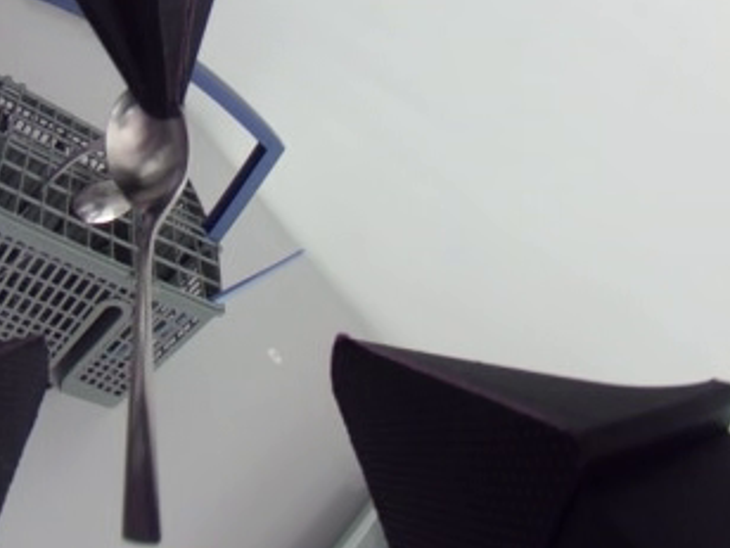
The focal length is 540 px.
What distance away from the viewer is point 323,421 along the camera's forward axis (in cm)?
55.5

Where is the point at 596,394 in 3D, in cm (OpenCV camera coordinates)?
(3.1, 1.6, 6.5)

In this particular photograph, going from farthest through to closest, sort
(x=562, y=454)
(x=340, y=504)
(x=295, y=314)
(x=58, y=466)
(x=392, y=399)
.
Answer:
1. (x=295, y=314)
2. (x=340, y=504)
3. (x=58, y=466)
4. (x=392, y=399)
5. (x=562, y=454)

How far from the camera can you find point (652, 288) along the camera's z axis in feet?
2.284

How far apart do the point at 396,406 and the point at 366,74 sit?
80.1cm

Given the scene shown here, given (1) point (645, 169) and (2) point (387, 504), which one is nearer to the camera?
(2) point (387, 504)

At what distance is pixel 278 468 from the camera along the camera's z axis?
0.444 meters

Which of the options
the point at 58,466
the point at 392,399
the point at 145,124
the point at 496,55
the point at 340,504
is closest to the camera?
the point at 392,399

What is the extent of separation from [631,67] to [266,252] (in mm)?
602

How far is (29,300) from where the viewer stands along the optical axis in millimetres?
253

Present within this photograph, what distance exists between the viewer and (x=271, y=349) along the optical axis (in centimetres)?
57.2

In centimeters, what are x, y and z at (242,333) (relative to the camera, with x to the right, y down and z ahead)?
(-12.5, 6.2, 55.0)

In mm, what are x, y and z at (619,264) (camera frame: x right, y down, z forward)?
(370, -3, 712)

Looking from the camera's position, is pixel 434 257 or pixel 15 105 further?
pixel 434 257

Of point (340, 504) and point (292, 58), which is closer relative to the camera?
point (340, 504)

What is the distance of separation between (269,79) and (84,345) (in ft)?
2.242

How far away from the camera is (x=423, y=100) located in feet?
2.591

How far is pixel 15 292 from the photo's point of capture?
24.6 centimetres

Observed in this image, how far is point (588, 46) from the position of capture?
0.700 metres

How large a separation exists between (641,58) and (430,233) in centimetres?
42.1

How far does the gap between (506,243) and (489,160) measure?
120mm

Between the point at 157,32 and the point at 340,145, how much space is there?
28.72 inches

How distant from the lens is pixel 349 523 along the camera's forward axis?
1.532ft
